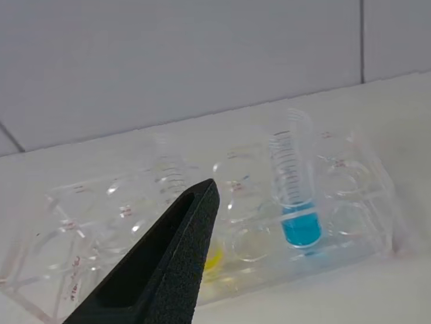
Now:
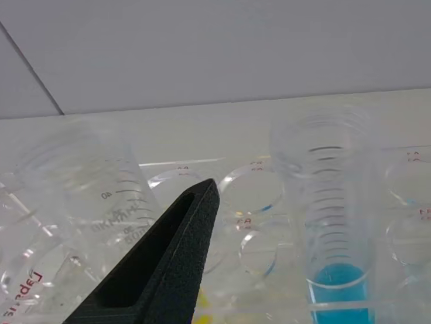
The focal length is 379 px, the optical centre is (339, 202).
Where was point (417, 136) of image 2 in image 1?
[326, 126]
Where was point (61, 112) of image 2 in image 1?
[22, 150]
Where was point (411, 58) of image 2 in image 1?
[312, 70]
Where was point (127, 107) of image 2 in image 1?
[86, 137]
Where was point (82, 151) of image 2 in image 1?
[61, 177]
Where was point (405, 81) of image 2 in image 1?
[310, 87]
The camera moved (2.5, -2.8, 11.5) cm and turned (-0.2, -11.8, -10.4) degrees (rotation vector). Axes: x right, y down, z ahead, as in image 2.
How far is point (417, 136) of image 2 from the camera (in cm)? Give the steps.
Same point in image 1: (326, 126)
Lens distortion: small
With the camera's turn undone = (326, 126) rotated by (0.2, 11.8, 10.4) degrees = (419, 129)
Disparity in y = 129 - 136 = -7 px, too small to triangulate
Depth ≈ 30.5 cm
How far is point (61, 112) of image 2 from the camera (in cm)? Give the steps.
Same point in image 1: (22, 150)
Lens distortion: too large to triangulate
Depth ≈ 36.7 cm
